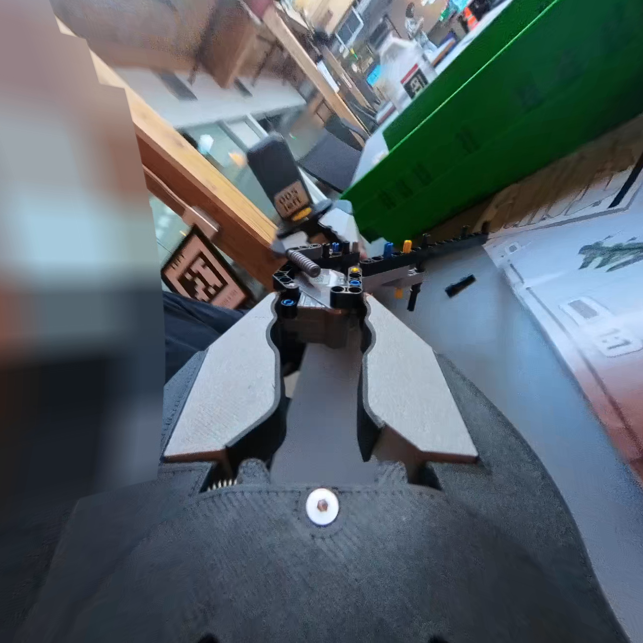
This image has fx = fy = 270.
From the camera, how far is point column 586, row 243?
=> Estimated at 16.4 cm.
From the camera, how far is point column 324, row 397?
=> Estimated at 27.1 cm.
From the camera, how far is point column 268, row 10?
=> Estimated at 392.6 cm.
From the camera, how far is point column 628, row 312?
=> Estimated at 9.4 cm.
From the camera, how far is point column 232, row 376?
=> Estimated at 8.3 cm.
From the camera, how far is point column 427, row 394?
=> Estimated at 7.8 cm.
